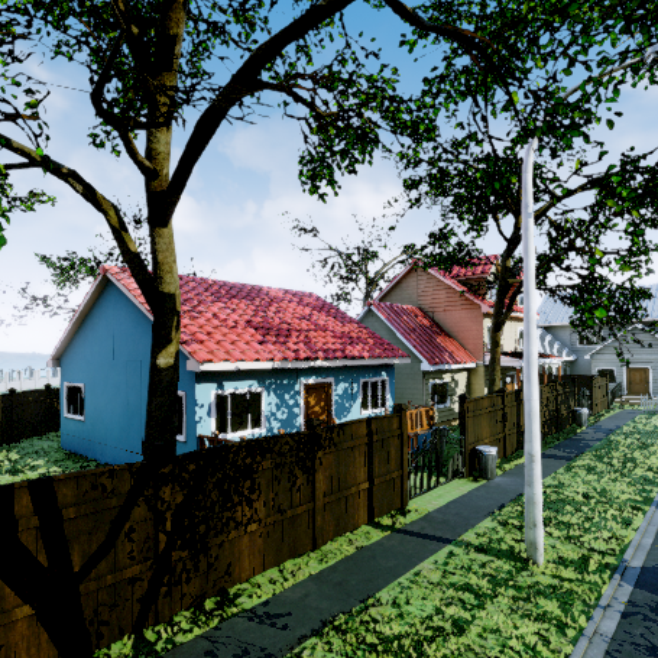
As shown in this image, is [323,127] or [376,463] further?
[376,463]

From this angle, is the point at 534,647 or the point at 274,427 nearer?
the point at 534,647

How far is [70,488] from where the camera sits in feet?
18.9

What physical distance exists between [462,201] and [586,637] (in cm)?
1493

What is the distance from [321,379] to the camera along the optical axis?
54.0 ft

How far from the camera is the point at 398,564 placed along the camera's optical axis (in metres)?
8.56

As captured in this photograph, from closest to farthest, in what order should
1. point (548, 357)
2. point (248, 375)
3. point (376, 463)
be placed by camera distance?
point (376, 463) → point (248, 375) → point (548, 357)

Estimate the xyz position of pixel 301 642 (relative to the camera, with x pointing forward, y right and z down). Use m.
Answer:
(6.18, -0.38, 4.33)

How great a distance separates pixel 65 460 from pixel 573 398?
2393cm

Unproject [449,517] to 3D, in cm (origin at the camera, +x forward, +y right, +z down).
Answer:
(1109, 289, 456)

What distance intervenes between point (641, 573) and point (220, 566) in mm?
7657

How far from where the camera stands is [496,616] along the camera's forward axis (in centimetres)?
692

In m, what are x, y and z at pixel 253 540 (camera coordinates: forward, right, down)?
(7.96, -1.33, 3.73)

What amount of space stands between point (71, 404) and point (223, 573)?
13844 millimetres

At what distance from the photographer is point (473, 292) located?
26.3m

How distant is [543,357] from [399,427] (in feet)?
62.2

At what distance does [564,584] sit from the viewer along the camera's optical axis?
797 centimetres

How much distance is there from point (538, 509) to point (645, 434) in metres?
17.1

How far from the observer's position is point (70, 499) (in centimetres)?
575

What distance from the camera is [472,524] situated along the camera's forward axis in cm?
1061

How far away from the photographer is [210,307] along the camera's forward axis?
51.6 ft

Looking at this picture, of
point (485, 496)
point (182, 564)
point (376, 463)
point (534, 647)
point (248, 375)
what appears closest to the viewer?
point (534, 647)
